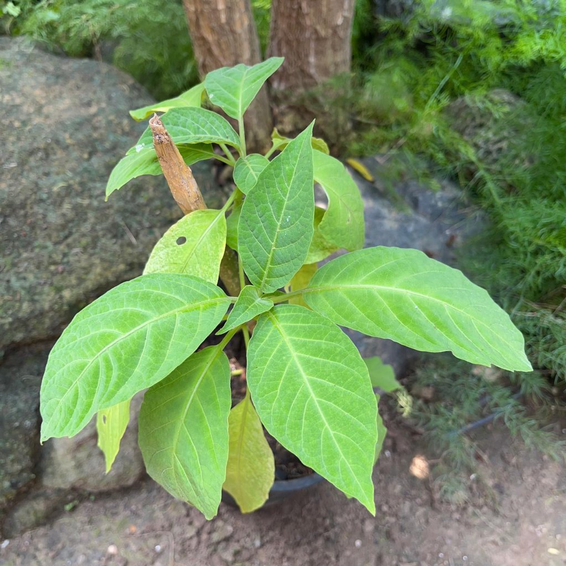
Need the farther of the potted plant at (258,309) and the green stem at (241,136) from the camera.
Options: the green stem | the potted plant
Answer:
the green stem
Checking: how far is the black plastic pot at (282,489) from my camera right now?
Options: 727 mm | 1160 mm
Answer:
727 mm
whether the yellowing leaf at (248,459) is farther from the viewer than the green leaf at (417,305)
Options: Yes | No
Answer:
Yes
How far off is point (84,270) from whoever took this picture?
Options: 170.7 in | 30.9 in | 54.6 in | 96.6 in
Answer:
30.9 in
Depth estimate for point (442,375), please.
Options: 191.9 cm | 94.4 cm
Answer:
94.4 cm
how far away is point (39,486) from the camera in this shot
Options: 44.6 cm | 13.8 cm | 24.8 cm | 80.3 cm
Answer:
80.3 cm
